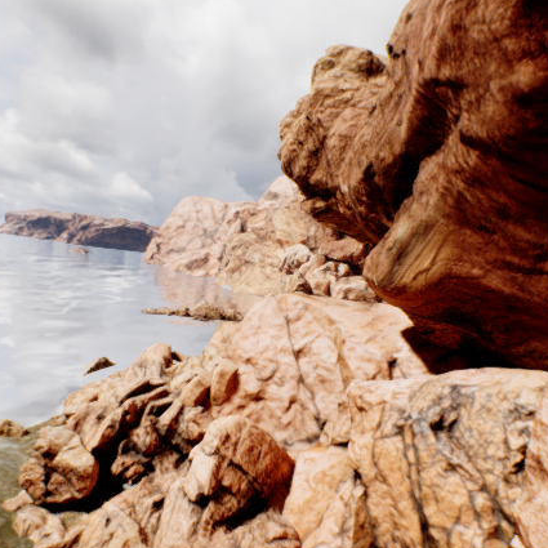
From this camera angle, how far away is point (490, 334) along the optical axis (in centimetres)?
1336

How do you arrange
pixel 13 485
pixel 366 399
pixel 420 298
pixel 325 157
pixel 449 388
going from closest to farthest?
pixel 449 388, pixel 420 298, pixel 366 399, pixel 13 485, pixel 325 157

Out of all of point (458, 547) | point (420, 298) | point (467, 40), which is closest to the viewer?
point (467, 40)

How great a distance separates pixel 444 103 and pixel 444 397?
8.36 metres

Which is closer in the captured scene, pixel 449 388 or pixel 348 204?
pixel 449 388

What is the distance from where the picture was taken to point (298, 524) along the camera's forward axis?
600 inches

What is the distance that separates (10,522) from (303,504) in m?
11.9

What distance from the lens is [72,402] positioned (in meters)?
24.3

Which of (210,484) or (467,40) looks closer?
(467,40)

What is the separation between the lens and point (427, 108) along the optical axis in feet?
39.1

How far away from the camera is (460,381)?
13.1 meters

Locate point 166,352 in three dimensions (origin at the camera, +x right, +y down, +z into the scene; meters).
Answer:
(-7.07, 5.18, 26.21)

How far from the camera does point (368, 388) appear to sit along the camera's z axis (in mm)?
15511

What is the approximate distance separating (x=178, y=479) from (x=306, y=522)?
520cm

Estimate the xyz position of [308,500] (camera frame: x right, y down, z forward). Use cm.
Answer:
(129, 876, 1565)

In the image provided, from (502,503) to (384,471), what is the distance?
3.56m

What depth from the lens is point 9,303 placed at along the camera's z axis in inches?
2214

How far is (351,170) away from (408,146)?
6419 millimetres

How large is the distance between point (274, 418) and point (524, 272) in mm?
13432

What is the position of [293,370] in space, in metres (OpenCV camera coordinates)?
(0.89, 4.87, 20.58)

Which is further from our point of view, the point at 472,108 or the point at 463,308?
the point at 463,308

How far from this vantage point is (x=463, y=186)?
11.6 metres

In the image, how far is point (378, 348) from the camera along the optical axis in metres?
18.2
